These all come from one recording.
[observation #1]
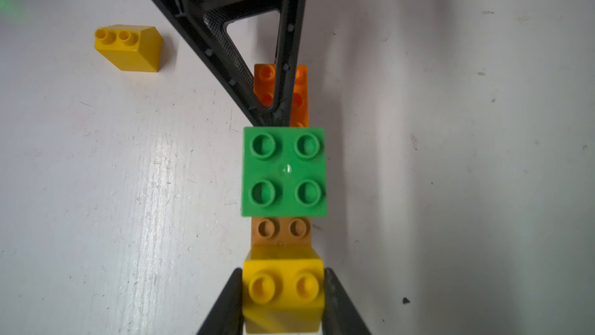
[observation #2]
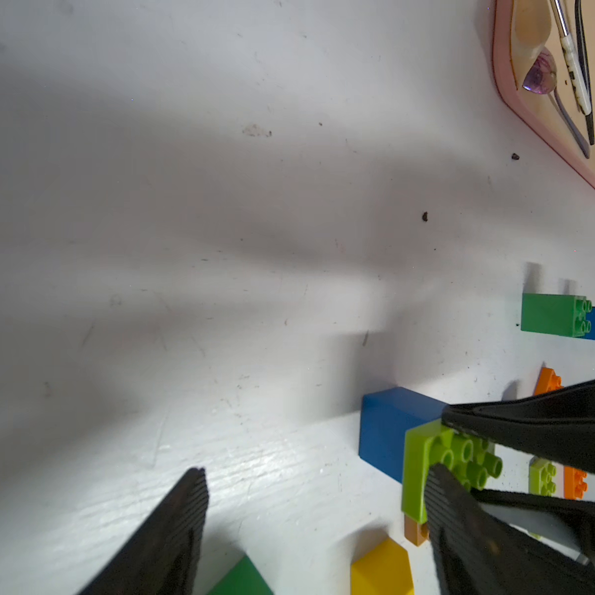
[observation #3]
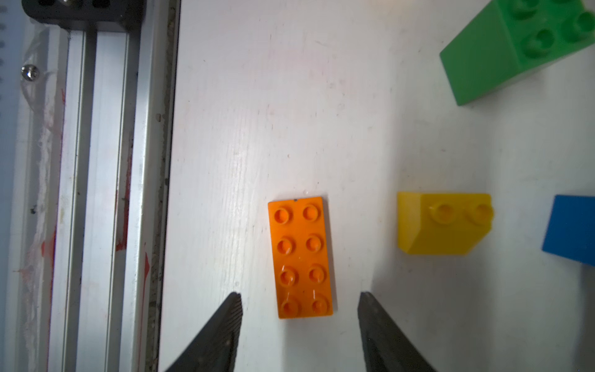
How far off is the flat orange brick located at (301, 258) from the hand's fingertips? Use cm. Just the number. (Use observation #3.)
2.8
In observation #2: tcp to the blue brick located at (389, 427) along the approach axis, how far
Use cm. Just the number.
5.5
